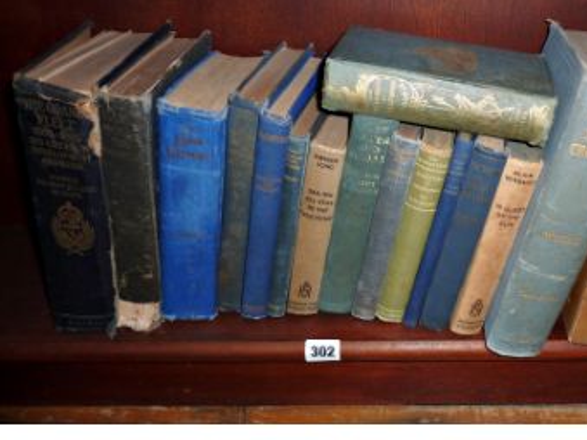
A ruler laid along the navy blue book located at <193, 181> would read about 201 millimeters.
Based on the photo, the length of the green book located at <414, 224> is estimated at 155 millimeters.
